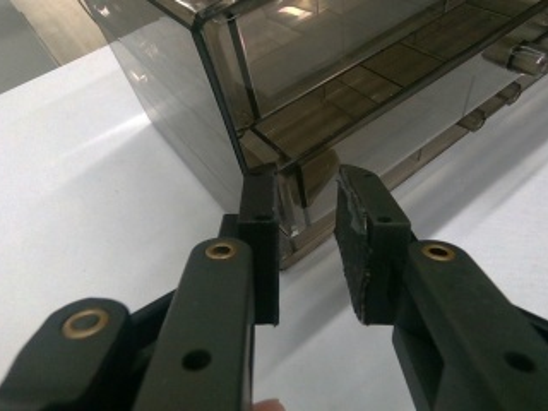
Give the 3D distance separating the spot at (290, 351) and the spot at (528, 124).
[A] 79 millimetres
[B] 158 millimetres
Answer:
B
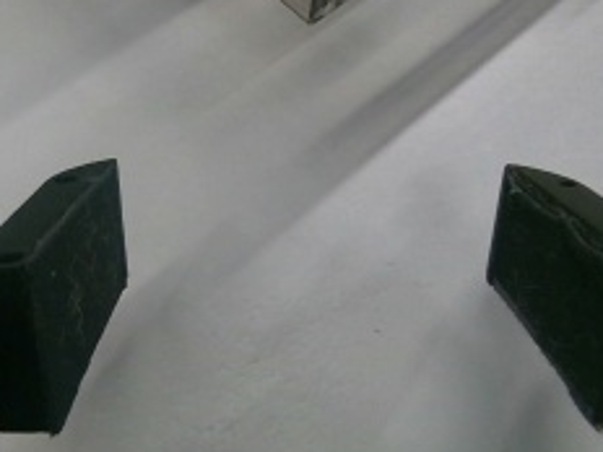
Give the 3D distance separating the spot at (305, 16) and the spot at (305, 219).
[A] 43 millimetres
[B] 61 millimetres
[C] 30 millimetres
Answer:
A
